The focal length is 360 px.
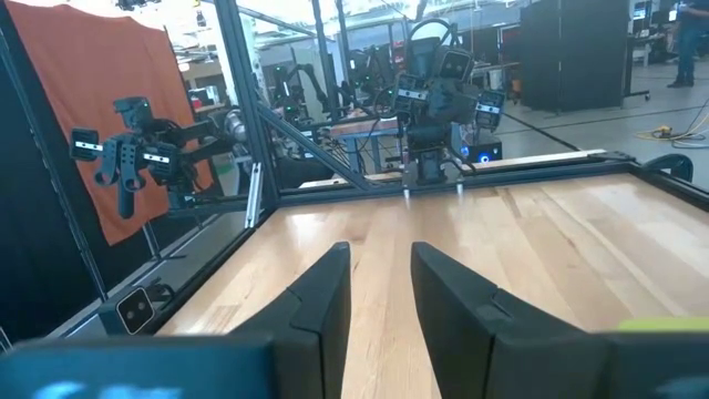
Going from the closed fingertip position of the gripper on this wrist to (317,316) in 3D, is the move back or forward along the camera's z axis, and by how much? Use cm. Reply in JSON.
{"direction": "back", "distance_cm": 4.9}

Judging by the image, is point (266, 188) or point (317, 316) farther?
point (266, 188)

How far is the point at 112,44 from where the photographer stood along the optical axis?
2341 millimetres

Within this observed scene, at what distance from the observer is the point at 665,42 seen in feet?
14.540

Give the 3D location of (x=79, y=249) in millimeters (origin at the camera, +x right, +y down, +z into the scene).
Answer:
(-1611, 294, 2057)

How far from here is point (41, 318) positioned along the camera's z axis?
1848mm

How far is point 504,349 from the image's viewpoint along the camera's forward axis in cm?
5.3

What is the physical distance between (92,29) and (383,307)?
2.750 metres

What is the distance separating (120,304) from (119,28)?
2.748 metres

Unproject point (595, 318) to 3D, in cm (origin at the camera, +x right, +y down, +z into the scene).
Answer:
(22.8, 11.2, 33.0)

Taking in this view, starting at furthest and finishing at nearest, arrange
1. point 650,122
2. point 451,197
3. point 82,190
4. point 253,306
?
point 650,122 → point 82,190 → point 451,197 → point 253,306

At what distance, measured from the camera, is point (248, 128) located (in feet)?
2.450

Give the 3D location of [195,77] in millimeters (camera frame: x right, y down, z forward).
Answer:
(-1636, -1269, 3643)

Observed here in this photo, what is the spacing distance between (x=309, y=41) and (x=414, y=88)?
9.290ft

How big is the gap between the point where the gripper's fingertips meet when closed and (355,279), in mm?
365

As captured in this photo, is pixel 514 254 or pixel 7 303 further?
pixel 7 303

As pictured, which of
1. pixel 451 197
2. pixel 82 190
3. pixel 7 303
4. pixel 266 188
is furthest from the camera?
pixel 82 190

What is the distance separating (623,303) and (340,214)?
46.0cm

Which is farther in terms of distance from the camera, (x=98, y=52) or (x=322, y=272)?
(x=98, y=52)

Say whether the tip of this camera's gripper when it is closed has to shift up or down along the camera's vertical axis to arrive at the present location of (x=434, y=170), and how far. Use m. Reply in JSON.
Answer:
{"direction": "up", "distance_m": 0.080}

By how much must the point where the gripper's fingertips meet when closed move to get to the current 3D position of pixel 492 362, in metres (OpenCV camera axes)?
(0.012, 0.008, -0.052)

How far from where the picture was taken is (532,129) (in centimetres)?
432.3

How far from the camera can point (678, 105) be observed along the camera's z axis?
4.245 meters

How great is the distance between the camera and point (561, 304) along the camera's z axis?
357mm

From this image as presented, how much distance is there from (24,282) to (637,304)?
2.453 metres

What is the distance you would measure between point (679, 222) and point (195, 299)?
2.143 ft

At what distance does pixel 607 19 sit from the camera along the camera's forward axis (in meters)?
4.310
